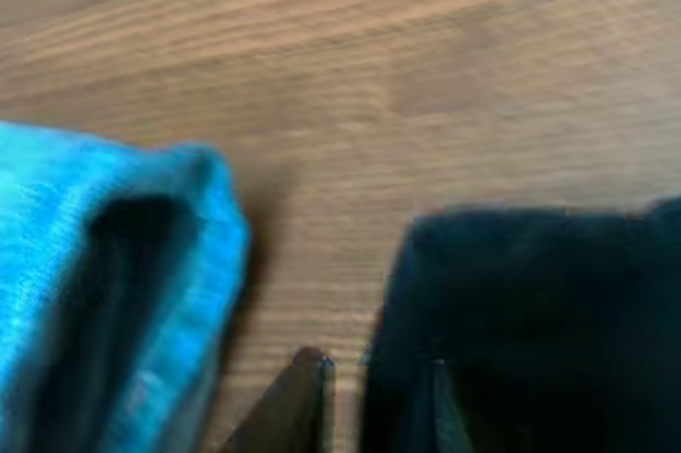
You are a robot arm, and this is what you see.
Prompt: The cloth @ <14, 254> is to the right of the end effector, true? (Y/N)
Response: N

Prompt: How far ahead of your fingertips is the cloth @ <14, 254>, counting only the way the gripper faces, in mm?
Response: 44 mm from the fingertips.

